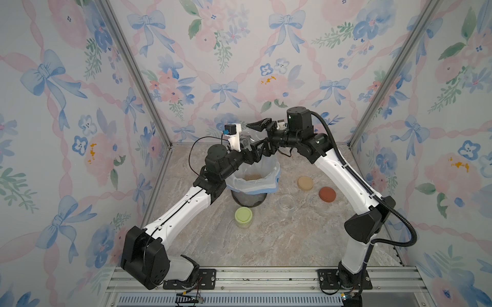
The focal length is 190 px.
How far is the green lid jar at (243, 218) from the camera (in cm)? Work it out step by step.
Real size ≈ 10.1 cm
Edges: (243, 206), (243, 229)
Size in the image = 229 - 206 = 23 px
Depth = focal length * real size / size in the image = 190 * 10.1 / 23 = 83.4 cm
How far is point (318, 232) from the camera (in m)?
0.88
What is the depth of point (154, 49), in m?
0.84
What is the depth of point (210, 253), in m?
0.82
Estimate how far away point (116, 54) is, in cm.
79.3
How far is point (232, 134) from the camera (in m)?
0.61
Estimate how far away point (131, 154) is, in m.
0.88
